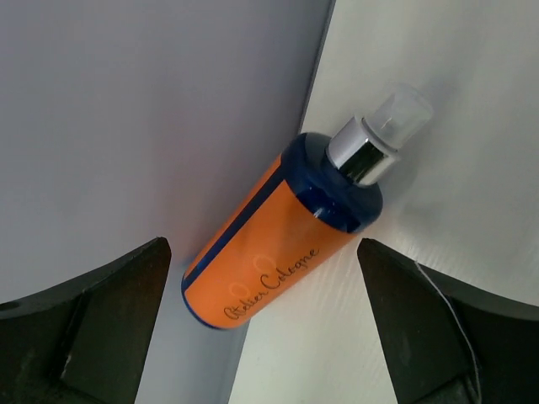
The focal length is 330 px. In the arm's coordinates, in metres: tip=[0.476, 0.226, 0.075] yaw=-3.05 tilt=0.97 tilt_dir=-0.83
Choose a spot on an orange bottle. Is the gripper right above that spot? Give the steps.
Orange bottle: pixel (282, 231)
Where the gripper would land: (279, 243)
Error right in the image ~ 0.003 m
Error up in the image ~ 0.007 m
Image right, in the arm's axes = (cos(yaw), sin(yaw)) = (cos(-3.05), sin(-3.05)) = (-0.996, -0.091)
Image up, in the arm's axes = (-sin(yaw), cos(yaw)) = (0.091, -0.996)
Move = error right * image right + error up * image up = 0.003 * (-0.996, -0.091) + 0.007 * (0.091, -0.996) = (-0.002, -0.007) m
Goal = tip + move = (0.476, 0.226) + (-0.002, -0.007) = (0.474, 0.219) m
Length of the move = sqrt((-0.002)**2 + (-0.007)**2) = 0.007 m
Lined up (within 0.02 m)? 0.007 < 0.02, so yes
